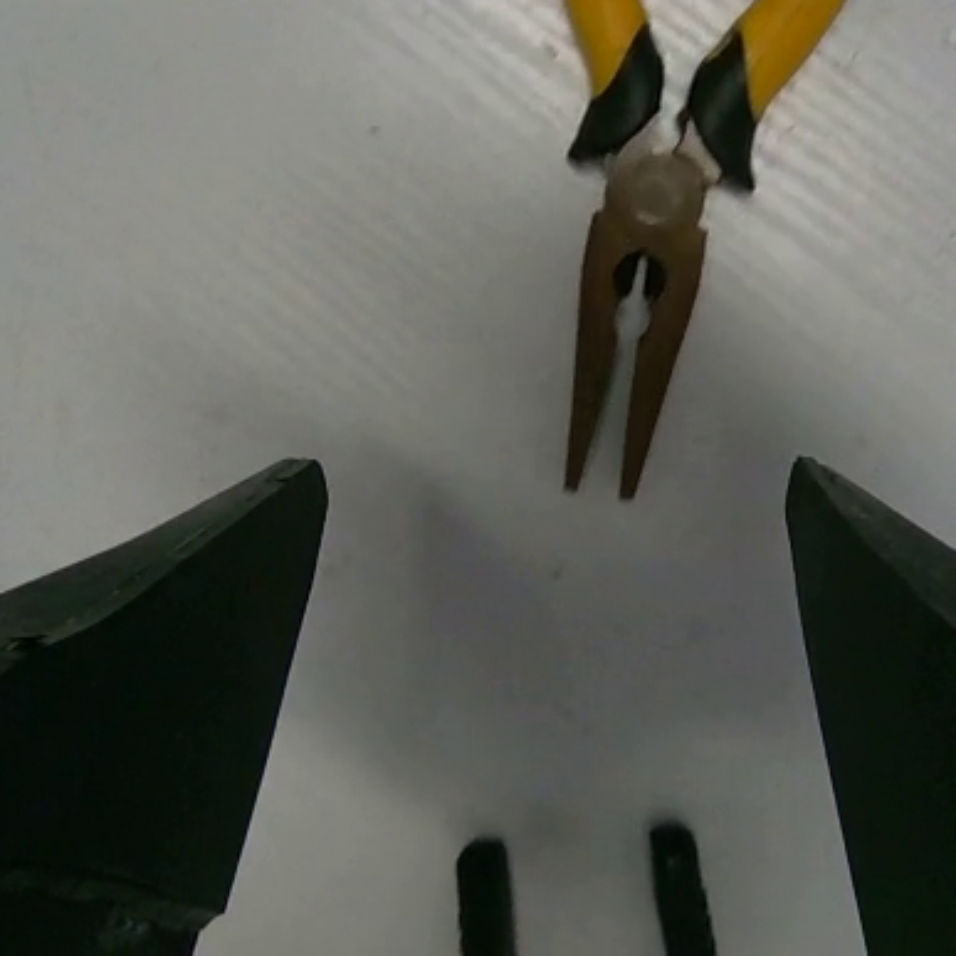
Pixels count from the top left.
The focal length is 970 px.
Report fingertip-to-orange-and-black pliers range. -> 58 mm.
